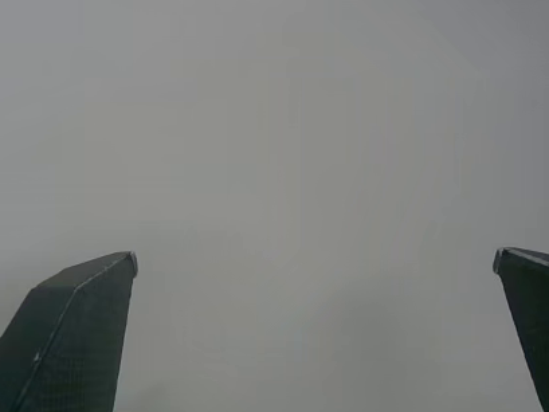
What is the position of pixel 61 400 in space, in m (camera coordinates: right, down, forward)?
(-0.027, 0.024, 0.064)

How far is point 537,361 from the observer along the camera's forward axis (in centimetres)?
8.7

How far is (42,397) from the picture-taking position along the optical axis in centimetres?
6.0

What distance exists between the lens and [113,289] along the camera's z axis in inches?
3.38

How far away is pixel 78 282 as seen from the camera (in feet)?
0.244

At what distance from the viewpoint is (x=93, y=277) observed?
7.7 cm

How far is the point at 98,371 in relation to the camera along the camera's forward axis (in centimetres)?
7.7

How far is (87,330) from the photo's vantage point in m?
0.074

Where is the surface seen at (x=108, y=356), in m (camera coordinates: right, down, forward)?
(-0.026, 0.024, 0.082)

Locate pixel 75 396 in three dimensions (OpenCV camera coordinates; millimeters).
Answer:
(-26, 25, 68)

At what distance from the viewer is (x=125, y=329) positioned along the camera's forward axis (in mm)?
93

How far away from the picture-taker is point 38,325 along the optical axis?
6.5 centimetres
